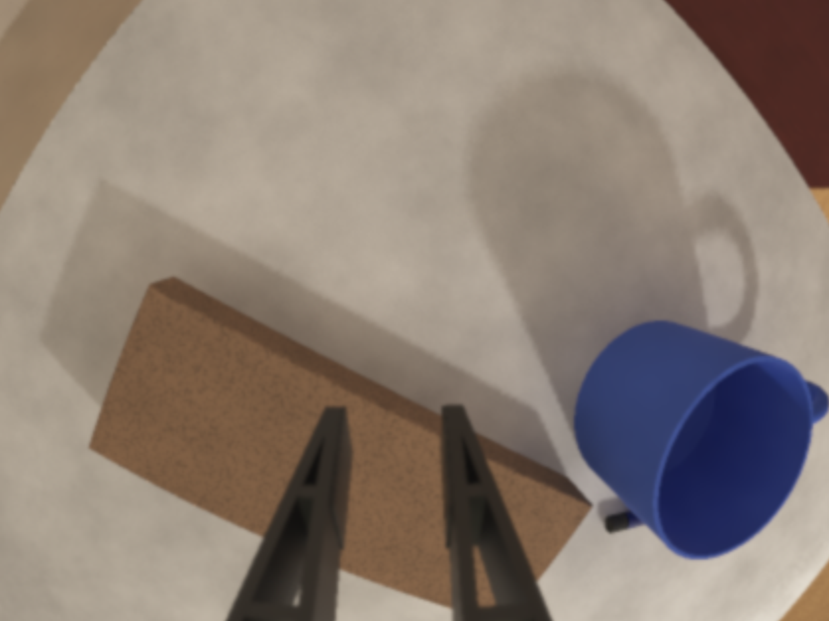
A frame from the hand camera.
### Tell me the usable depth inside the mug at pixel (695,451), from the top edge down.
0.073 meters

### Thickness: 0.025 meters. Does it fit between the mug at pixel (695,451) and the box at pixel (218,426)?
No

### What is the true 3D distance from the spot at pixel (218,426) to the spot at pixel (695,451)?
0.246 meters

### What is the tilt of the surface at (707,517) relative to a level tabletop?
90°

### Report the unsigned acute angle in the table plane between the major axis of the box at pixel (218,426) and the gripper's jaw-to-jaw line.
31°

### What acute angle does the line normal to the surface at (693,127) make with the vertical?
0°

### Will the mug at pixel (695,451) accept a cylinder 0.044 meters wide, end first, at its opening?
Yes

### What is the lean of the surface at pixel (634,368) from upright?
0°

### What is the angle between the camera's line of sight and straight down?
12°

